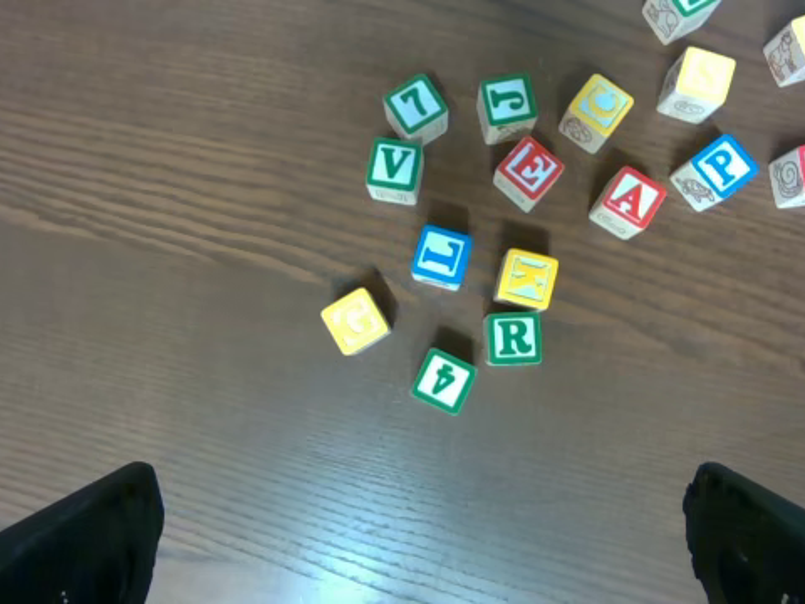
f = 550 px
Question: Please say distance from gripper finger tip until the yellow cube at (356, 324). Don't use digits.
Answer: Twenty-three centimetres.

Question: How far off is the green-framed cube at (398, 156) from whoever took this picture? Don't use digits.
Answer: Thirty-three centimetres.

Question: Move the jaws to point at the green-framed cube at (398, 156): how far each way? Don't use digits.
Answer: Left one centimetre, up one centimetre.

